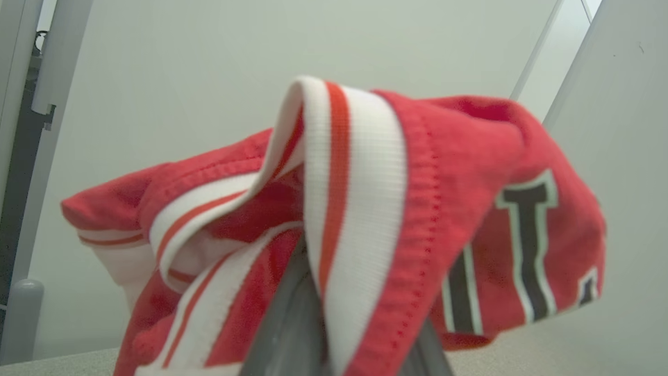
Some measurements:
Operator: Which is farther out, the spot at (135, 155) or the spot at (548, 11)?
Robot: Probably the spot at (548, 11).
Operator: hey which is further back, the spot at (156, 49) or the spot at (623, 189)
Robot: Probably the spot at (623, 189).
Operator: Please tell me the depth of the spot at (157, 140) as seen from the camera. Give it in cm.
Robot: About 49.7 cm.
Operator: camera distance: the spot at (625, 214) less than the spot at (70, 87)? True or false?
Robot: False.
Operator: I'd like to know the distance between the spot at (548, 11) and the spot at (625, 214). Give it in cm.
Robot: roughly 64.9 cm
